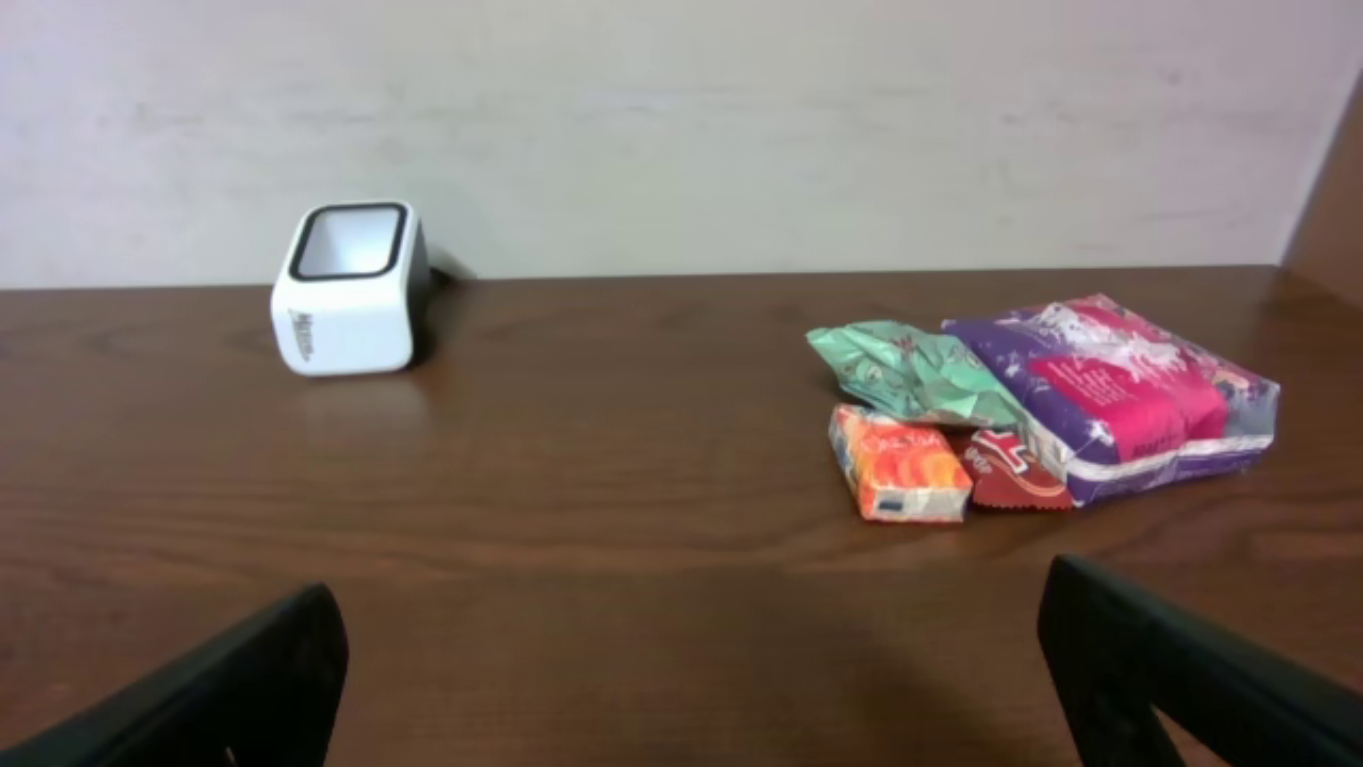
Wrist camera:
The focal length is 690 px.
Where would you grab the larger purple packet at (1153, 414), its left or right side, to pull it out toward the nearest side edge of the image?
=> Right.
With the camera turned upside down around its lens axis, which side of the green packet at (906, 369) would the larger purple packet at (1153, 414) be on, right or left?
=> Left.
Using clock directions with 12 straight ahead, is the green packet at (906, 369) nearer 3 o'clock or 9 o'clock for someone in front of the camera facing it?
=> 9 o'clock.
